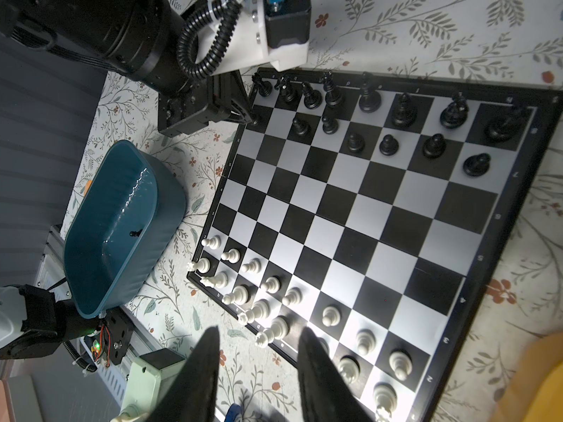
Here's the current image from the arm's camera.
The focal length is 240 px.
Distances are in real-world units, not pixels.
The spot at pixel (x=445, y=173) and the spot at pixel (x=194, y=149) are 31.9 cm apart.
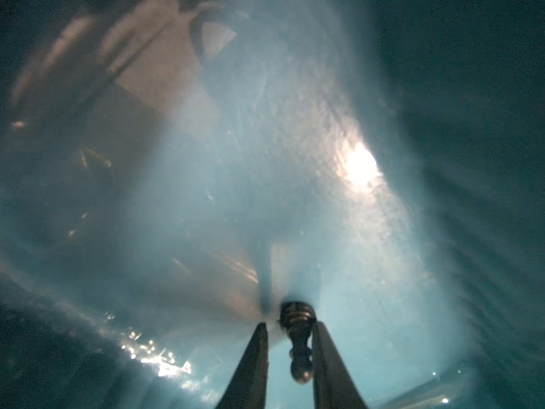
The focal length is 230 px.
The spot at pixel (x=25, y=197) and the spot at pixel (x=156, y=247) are 3.9 cm apart.
